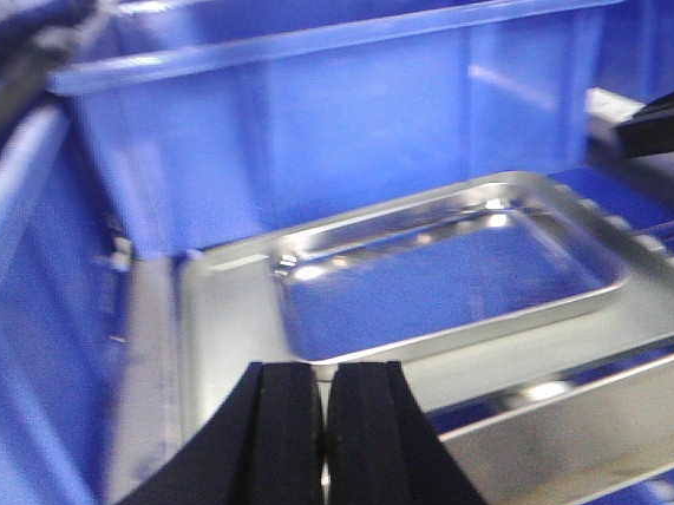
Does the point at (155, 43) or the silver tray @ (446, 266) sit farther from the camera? point at (155, 43)
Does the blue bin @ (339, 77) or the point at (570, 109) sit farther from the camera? point at (570, 109)
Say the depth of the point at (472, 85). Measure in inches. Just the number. 20
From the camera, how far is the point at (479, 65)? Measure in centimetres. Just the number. 49
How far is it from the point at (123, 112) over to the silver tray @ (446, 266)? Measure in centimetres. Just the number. 26
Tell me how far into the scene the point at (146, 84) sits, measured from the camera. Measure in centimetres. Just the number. 42
